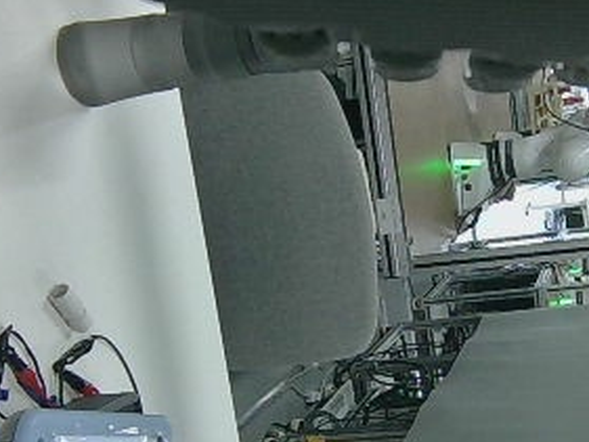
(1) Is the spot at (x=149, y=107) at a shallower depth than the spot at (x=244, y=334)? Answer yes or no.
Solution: yes
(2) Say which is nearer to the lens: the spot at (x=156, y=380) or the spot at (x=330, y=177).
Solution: spot at (x=156, y=380)
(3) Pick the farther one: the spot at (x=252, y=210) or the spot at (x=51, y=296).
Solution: spot at (x=252, y=210)
